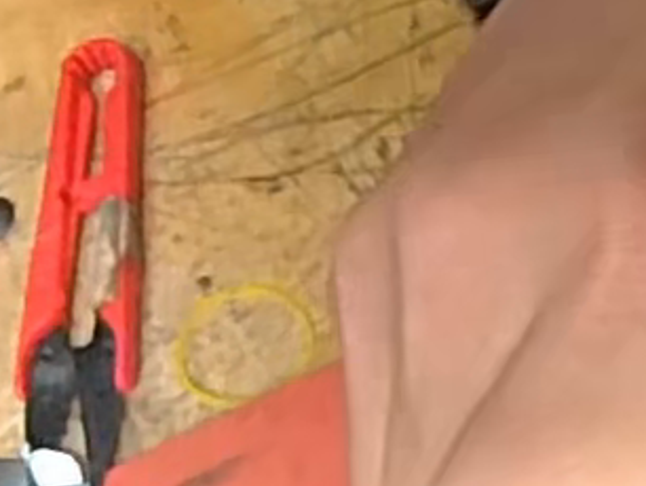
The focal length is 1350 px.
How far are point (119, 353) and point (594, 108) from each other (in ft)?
0.50

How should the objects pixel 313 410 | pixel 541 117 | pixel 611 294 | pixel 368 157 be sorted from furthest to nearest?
1. pixel 368 157
2. pixel 313 410
3. pixel 541 117
4. pixel 611 294

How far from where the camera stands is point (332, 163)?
29.7 centimetres

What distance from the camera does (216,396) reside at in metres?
0.28

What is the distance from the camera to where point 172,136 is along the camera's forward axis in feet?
1.01

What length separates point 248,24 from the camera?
12.50 inches

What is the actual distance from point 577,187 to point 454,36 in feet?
0.57

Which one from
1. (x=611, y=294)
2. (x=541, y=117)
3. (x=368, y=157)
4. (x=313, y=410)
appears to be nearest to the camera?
(x=611, y=294)

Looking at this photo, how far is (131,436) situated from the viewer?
278 mm

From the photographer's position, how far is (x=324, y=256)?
28.8cm

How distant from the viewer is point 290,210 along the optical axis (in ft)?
0.96

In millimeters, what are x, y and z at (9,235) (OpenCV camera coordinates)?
(-69, -2, 303)

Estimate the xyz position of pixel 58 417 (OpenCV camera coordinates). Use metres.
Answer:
(-0.054, 0.035, 0.280)

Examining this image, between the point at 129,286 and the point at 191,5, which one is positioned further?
the point at 191,5

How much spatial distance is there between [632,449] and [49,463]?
173 millimetres

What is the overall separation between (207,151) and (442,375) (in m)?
0.17

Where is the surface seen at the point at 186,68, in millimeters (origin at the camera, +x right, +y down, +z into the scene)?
(-31, -40, 315)

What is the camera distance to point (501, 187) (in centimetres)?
14.4

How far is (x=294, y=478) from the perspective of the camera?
264mm

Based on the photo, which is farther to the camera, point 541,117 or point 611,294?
point 541,117

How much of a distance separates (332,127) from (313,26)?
0.03m

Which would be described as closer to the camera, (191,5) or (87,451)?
(87,451)

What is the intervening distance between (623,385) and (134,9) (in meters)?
0.23
